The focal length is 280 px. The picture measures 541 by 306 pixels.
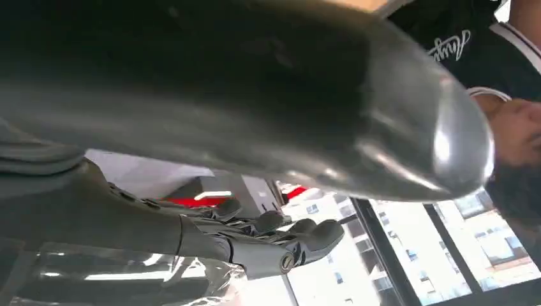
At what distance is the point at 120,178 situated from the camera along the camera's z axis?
2774mm

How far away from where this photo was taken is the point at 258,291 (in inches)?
132.87

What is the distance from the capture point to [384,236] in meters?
3.307

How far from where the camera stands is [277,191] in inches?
63.98

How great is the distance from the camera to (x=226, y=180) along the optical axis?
1.372 metres
